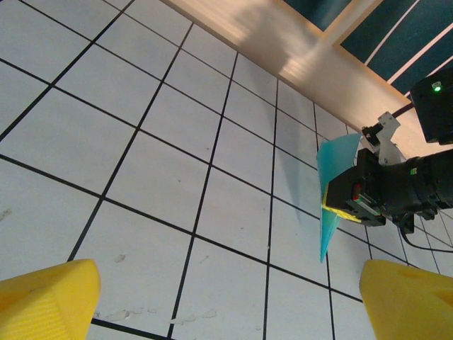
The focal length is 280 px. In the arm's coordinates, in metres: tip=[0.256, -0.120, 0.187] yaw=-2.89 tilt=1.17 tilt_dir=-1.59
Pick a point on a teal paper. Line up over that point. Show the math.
Teal paper: pixel (337, 152)
Spot straight below the gripper: (105, 330)
Gap right in the picture: about 0.257 m
Gap up in the picture: about 0.240 m
Picture right, in the arm's axes = (cos(yaw), sin(yaw)) = (cos(-2.89), sin(-2.89)) = (-0.969, -0.249)
Picture up, in the arm's axes = (-sin(yaw), cos(yaw)) = (0.249, -0.969)
Move = gap right * picture right + gap up * picture up = 0.257 * (-0.969, -0.249) + 0.240 * (0.249, -0.969) = (-0.189, -0.297) m
New position = tip + move = (0.256, -0.120) + (-0.189, -0.297) = (0.067, -0.417) m
Distance to move = sqrt((-0.189)^2 + (-0.297)^2) = 0.352 m
Lined up before the move (within 0.02 m)? 0.352 >= 0.02, so no
